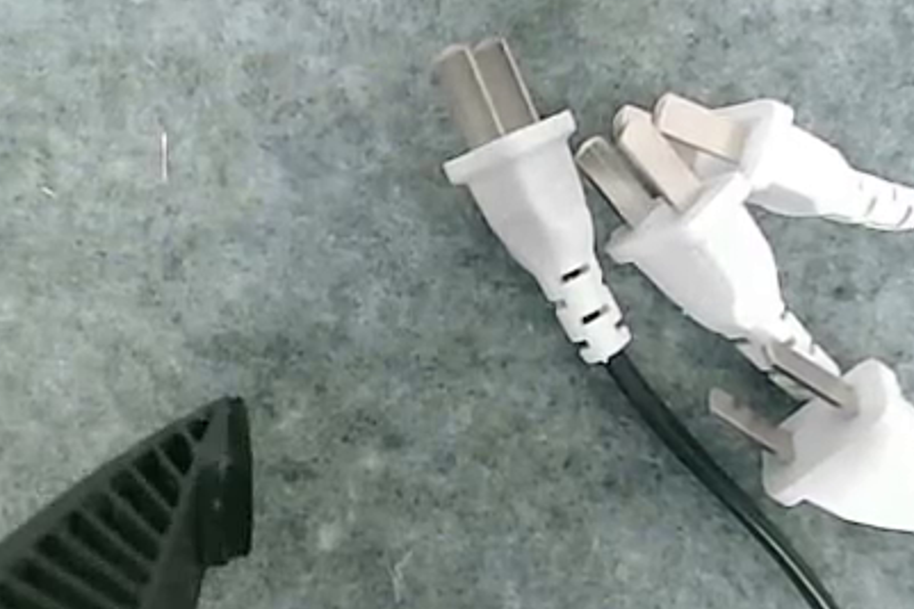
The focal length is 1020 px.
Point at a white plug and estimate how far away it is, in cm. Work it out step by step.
Pixel: (798, 176)
Endpoints: (763, 209), (806, 133)
Apparent size = sqrt((806 - 763)**2 + (209 - 133)**2) = 87 px
True size ~ 1.3 cm
Depth = focal length * true size / apparent size = 1020 * 1.3 / 87 = 15.2 cm
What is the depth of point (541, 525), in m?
0.161
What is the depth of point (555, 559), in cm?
16.0
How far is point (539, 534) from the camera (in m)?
0.161
